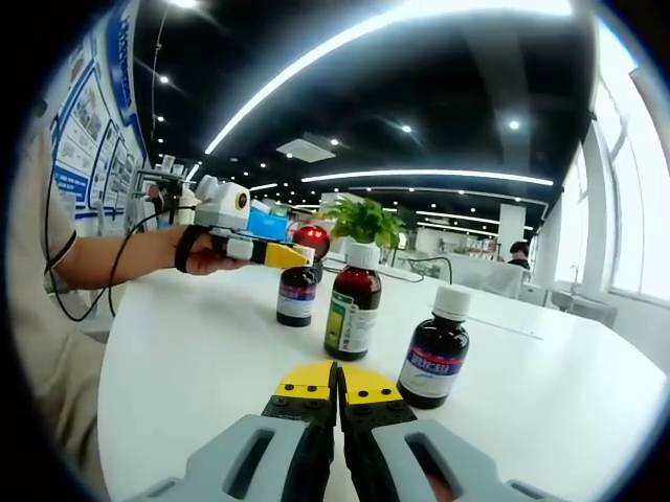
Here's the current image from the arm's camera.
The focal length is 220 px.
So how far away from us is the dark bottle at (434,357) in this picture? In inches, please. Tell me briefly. The camera is 5.4 inches from the dark bottle at (434,357).
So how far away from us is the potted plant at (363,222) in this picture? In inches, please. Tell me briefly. The camera is 36.6 inches from the potted plant at (363,222).
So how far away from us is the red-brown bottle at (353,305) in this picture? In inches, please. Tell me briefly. The camera is 7.8 inches from the red-brown bottle at (353,305).
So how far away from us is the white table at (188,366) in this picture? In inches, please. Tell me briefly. The camera is 5.3 inches from the white table at (188,366).
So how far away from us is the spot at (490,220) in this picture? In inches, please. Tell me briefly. The camera is 175.7 inches from the spot at (490,220).
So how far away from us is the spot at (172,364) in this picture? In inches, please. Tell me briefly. The camera is 5.0 inches from the spot at (172,364).
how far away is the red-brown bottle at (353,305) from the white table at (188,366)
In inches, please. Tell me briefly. About 6.3 inches, straight-line.
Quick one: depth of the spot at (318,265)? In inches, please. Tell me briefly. The spot at (318,265) sits about 20.6 inches away.
